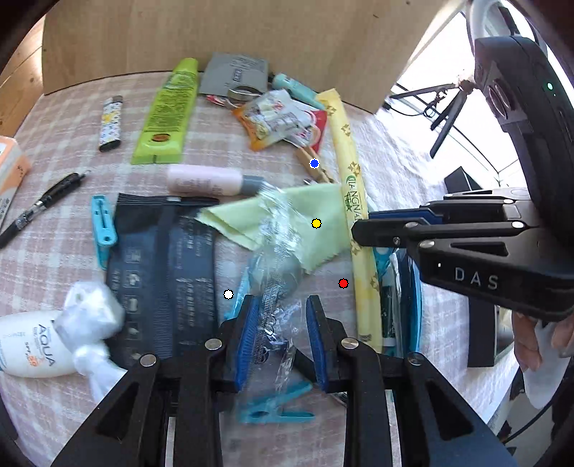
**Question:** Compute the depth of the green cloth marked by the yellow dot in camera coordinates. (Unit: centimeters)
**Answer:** Around 15.9 cm

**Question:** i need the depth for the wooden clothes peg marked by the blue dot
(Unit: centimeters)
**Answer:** Around 18.6 cm

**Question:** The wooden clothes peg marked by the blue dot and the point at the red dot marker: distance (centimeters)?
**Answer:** Around 10.7 cm

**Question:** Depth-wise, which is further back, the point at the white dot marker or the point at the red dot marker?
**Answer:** The point at the red dot marker

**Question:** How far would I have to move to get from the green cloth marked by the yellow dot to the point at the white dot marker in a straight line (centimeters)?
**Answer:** Around 7.9 cm

